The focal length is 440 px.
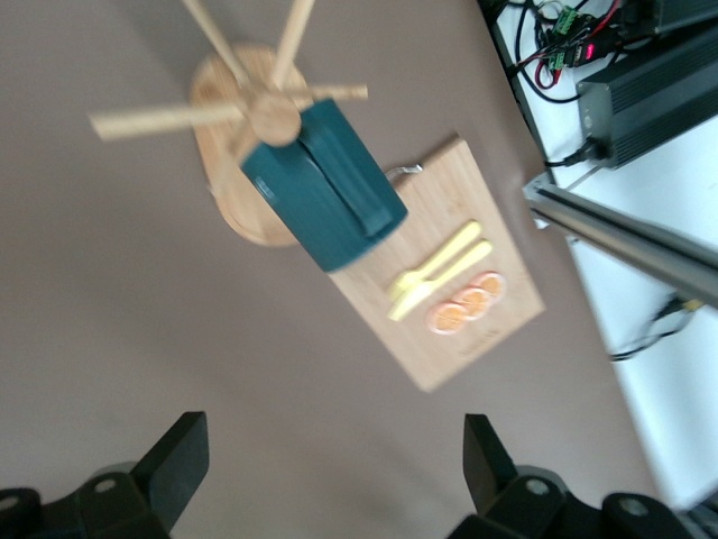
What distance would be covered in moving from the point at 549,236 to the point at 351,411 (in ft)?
1.355

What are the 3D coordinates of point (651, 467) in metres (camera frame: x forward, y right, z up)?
(1.075, 0.720, -0.482)

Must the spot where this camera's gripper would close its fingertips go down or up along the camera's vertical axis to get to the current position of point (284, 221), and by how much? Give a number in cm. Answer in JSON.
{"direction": "up", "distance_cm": 9.8}

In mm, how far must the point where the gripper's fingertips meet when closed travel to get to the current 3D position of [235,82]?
397

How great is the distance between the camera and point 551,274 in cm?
69.4

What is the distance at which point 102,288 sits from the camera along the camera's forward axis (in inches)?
19.87

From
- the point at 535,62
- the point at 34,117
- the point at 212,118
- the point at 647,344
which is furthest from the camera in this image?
the point at 647,344

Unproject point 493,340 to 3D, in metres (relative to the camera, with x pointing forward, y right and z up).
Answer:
(0.704, 0.211, -0.108)

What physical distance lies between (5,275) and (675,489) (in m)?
1.536

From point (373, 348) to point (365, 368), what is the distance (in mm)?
38

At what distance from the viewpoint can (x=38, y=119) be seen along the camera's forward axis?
41.7 centimetres

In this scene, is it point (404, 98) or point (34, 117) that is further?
point (404, 98)

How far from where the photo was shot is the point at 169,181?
1.561ft

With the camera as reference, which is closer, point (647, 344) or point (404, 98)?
point (404, 98)

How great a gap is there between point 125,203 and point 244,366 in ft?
0.865

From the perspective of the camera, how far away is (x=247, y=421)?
25.70 inches

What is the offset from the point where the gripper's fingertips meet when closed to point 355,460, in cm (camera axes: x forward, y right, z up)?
(59.3, -0.3, -26.4)

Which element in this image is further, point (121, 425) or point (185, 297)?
point (121, 425)

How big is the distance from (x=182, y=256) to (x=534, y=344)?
0.585m

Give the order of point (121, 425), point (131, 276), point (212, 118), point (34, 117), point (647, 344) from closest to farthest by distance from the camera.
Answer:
point (212, 118), point (34, 117), point (131, 276), point (121, 425), point (647, 344)

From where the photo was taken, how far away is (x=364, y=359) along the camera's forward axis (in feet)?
2.181

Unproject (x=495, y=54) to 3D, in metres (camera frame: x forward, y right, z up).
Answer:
(0.516, 0.158, 0.262)

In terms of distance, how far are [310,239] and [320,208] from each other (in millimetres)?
30

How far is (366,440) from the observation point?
74.2 centimetres

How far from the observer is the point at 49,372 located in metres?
0.530

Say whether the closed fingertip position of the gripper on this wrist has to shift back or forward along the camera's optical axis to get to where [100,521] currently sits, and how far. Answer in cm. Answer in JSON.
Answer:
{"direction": "back", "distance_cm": 7.5}

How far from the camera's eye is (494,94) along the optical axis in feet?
1.763
